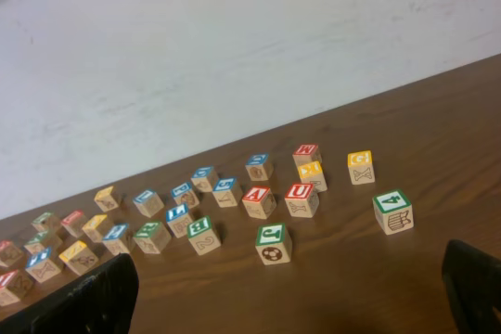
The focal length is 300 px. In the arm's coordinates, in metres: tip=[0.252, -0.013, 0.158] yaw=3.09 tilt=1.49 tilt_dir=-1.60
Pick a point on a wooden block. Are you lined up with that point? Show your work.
Wooden block: pixel (273, 240)
Spot straight below the gripper: below the picture
Error right in the picture ≈ -0.052 m
Error up in the picture ≈ 0.168 m
Picture right, in the arm's axes = (cos(yaw), sin(yaw)) = (cos(3.09), sin(3.09)) = (-0.999, 0.052)
Picture up, in the arm's axes = (-sin(yaw), cos(yaw)) = (-0.052, -0.999)
Move = error right · picture right + error up · picture up = -0.052 · (-0.999, 0.052) + 0.168 · (-0.052, -0.999) = (0.043, -0.171) m
Goal = tip + move = (0.252, -0.013) + (0.043, -0.171) = (0.295, -0.184) m
Distance to move = √(0.043² + (-0.171)²) = 0.176 m
Lined up (within 0.02 m)? 0.176 ≥ 0.02, so no
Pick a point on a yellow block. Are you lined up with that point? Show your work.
Yellow block: pixel (360, 158)
Spot straight below the gripper: below the picture
Error right in the picture ≈ 0.065 m
Error up in the picture ≈ 0.278 m
Picture right, in the arm's axes = (cos(yaw), sin(yaw)) = (cos(3.09), sin(3.09)) = (-0.999, 0.052)
Picture up, in the arm's axes = (-sin(yaw), cos(yaw)) = (-0.052, -0.999)
Move = error right · picture right + error up · picture up = 0.065 · (-0.999, 0.052) + 0.278 · (-0.052, -0.999) = (-0.079, -0.274) m
Goal = tip + move = (0.252, -0.013) + (-0.079, -0.274) = (0.173, -0.287) m
Distance to move = √((-0.079)² + (-0.274)²) = 0.285 m
Lined up (within 0.02 m)? 0.285 ≥ 0.02, so no
